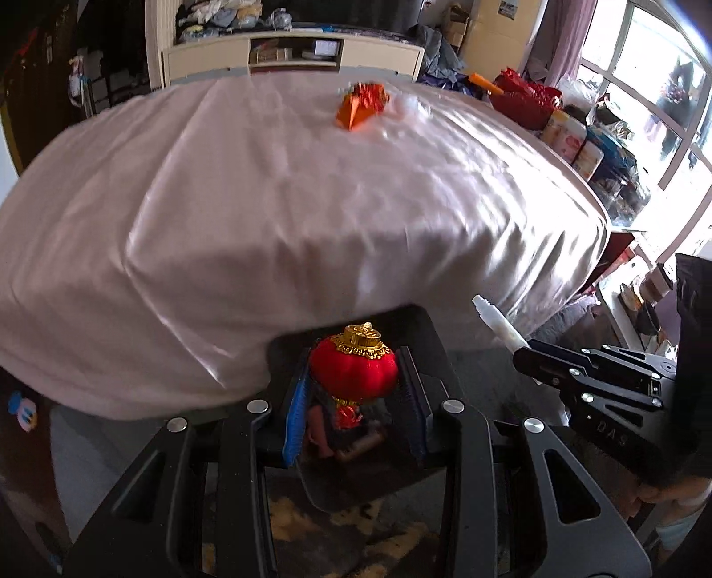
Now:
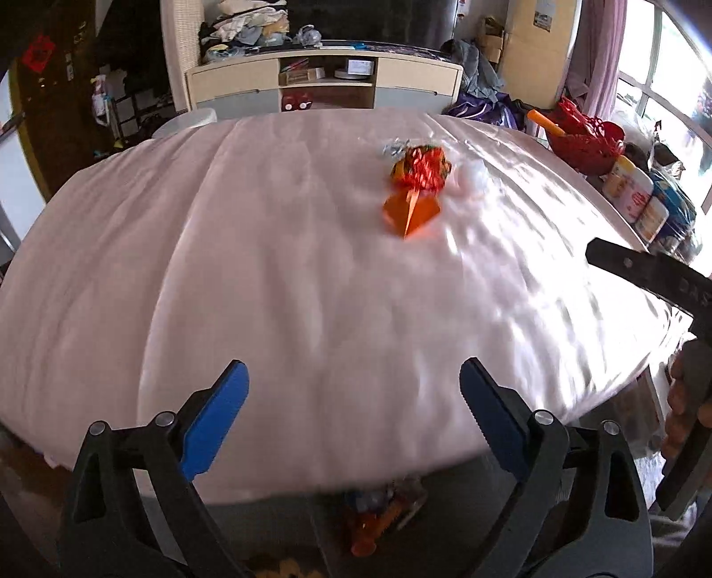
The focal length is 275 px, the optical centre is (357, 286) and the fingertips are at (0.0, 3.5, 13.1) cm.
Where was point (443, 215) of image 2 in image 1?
[381, 124]
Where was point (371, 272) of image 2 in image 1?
[324, 144]
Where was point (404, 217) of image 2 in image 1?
[349, 116]
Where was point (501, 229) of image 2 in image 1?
[428, 134]
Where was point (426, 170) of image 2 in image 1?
[369, 96]
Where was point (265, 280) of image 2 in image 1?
[248, 147]
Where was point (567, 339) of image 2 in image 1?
[484, 192]
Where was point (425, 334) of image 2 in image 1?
[362, 169]
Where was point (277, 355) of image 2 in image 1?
[255, 176]
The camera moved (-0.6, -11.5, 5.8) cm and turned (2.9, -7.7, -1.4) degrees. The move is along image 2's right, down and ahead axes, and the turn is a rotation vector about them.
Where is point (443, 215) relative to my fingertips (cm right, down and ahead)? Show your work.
In image 1: (381, 124)
Lens distortion: too large to triangulate
Depth ~ 23.3 cm
Right of the camera ~ 7.8 cm
Down from the camera ~ -6.4 cm
From the fingertips = (right, down, depth) - fingertips = (7.8, -6.4, 23.3) - (0.0, 3.5, 13.1) = (7.8, -9.9, 10.2) cm
Would the fingertips close on that exact spot? no
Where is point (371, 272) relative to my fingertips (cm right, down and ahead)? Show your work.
In image 1: (324, 144)
Lens distortion: too large to triangulate
Depth ~ 18.5 cm
Right of the camera = (x - centre x) * depth / focal length = (371 - 357) * 18.5 / 275 = 0.9 cm
Down from the camera = (y - centre y) * depth / focal length = (272 - 286) * 18.5 / 275 = -0.9 cm
From the fingertips = (right, down, depth) - fingertips = (0.9, -0.9, 18.5) - (0.0, 3.5, 13.1) = (0.9, -4.4, 5.4) cm
Would the fingertips close on that exact spot? no
